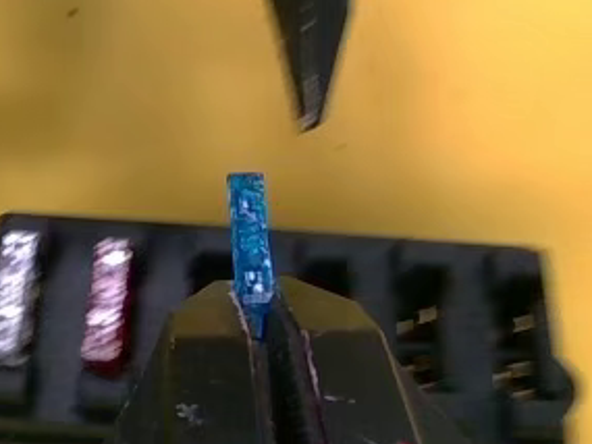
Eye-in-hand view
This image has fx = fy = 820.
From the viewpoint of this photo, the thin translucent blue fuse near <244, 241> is 10.3 cm away.
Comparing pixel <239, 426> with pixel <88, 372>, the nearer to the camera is pixel <239, 426>.
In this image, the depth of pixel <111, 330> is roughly 12.5 cm.
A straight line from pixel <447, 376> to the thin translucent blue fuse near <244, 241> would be 4.6 cm long.
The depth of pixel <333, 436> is 6.7 cm.
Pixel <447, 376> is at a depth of 13.0 cm.
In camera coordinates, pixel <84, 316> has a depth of 12.9 cm.
